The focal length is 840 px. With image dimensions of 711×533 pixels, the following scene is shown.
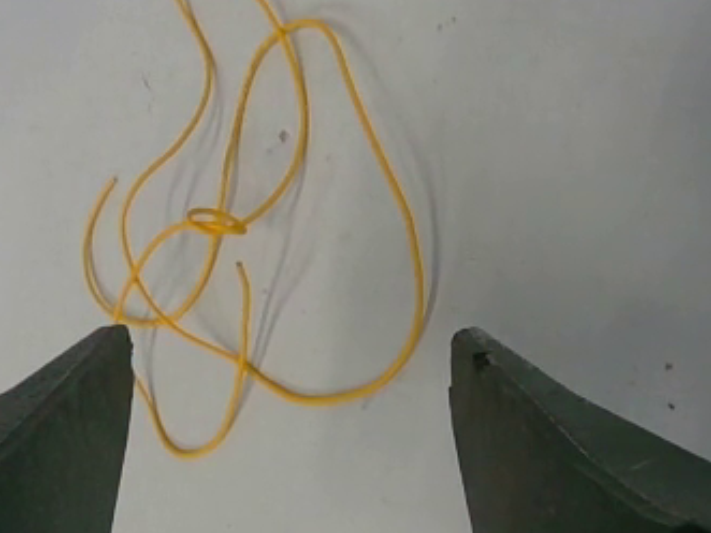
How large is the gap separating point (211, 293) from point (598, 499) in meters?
0.203

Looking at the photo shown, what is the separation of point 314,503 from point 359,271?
0.068 m

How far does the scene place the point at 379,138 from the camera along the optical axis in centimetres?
23.4

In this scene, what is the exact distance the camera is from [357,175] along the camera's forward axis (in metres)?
0.238

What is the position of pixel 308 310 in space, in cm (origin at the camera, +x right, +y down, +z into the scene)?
(-1.4, 1.3, 24.6)

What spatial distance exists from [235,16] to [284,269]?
0.284 feet

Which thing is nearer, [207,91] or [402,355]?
[402,355]

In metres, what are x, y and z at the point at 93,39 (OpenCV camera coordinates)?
(-0.101, -0.088, 0.316)

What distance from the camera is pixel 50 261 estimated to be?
0.325m

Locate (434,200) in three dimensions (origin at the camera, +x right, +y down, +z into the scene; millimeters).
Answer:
(20, -17, 222)

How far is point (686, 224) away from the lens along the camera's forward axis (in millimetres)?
185

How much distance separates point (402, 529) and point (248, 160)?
0.392 ft

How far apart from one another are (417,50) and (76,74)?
6.24 inches

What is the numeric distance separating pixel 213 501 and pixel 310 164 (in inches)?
4.34

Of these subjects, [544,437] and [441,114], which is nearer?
[544,437]

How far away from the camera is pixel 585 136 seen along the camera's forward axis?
199 millimetres

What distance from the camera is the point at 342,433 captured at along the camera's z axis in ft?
0.774

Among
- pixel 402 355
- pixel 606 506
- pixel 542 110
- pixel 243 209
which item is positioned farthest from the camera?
pixel 243 209

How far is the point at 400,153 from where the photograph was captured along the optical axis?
0.229 m

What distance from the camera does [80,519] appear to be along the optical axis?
0.112 m

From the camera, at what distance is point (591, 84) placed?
0.198 metres

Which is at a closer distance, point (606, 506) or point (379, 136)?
point (606, 506)

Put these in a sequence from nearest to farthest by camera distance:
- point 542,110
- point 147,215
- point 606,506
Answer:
point 606,506 → point 542,110 → point 147,215
